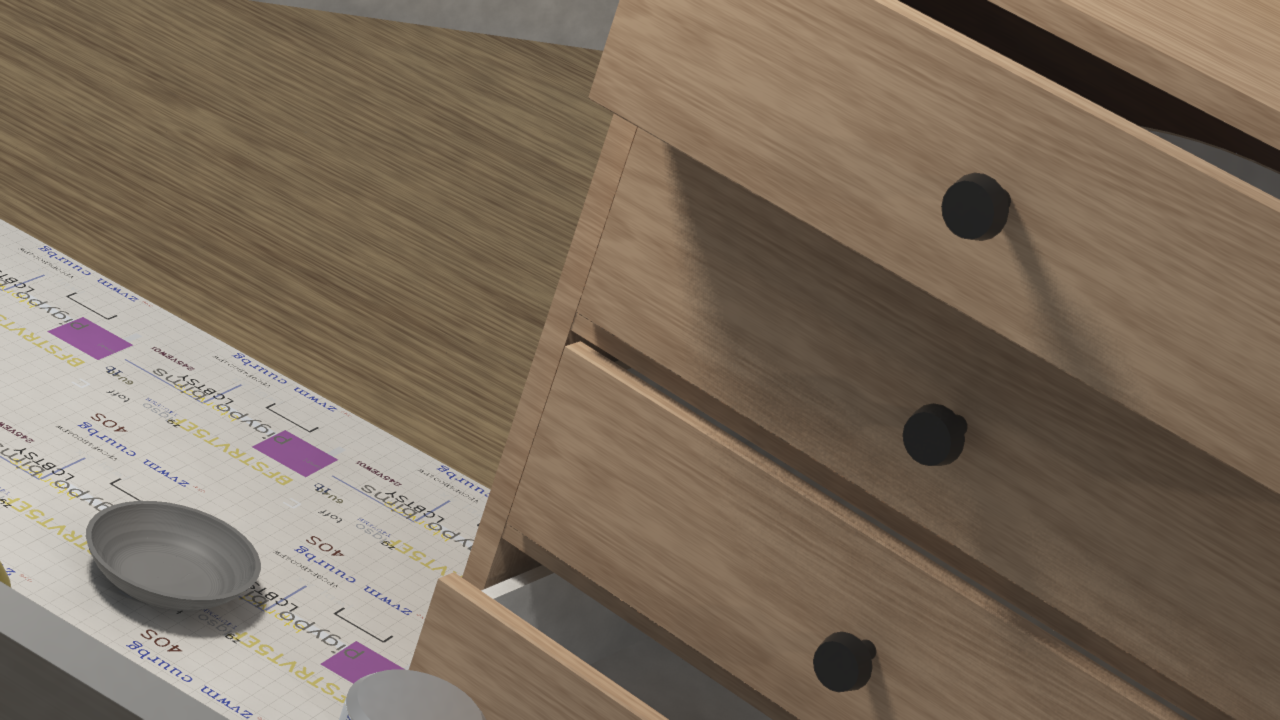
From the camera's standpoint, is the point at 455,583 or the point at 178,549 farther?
the point at 178,549

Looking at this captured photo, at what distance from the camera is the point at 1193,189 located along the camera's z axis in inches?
44.02

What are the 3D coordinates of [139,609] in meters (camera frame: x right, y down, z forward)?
(-0.263, 0.131, 1.503)

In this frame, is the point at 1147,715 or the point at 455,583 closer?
the point at 1147,715

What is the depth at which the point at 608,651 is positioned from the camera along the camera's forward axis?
1.569 metres

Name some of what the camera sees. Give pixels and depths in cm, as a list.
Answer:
- bowl (172, 554): 155.3 cm

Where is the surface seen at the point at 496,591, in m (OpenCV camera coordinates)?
(-0.072, 0.116, 1.432)

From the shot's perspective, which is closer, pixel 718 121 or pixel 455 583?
pixel 718 121

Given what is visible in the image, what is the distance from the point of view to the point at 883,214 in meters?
1.201

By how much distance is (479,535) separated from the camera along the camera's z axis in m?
1.445

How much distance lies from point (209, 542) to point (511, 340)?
191.6 cm

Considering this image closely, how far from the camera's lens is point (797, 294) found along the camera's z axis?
129.4 centimetres

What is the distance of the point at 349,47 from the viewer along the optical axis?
416.8 cm

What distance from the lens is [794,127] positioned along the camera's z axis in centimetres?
121.8

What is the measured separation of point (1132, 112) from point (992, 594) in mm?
279

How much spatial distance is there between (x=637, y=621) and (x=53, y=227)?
82.71 inches

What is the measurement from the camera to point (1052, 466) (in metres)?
1.235

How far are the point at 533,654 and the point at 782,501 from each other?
146 millimetres
